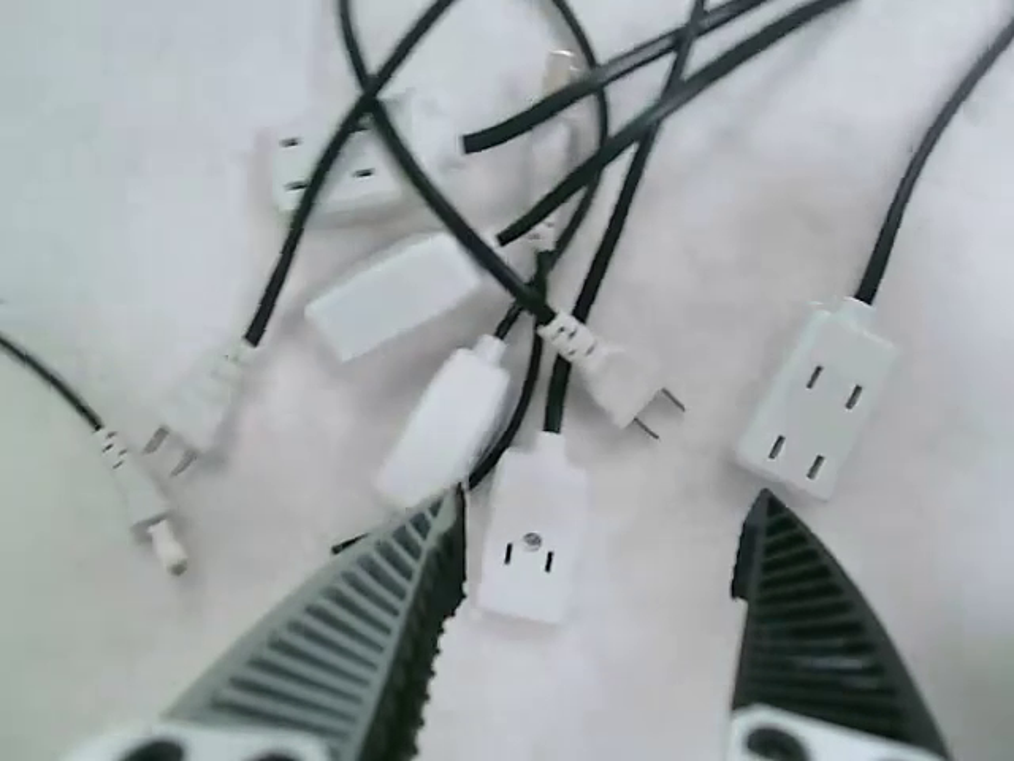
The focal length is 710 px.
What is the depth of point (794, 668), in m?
0.085
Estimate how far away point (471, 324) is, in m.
0.211
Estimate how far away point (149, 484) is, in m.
0.230
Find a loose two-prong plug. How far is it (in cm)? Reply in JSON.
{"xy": [634, 389], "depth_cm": 19.5}
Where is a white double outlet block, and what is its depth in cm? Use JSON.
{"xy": [811, 405], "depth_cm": 19.6}
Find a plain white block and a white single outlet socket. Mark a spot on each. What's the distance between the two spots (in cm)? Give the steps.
Plain white block: at (398, 286), depth ≈ 18.0 cm
White single outlet socket: at (531, 541), depth ≈ 19.9 cm
Offset across the image ≈ 7.6 cm
Depth offset = 19.9 - 18.0 = 1.9 cm
Distance = √(offset across the image² + depth offset²) = √(7.6² + 1.9²) = 7.8 cm
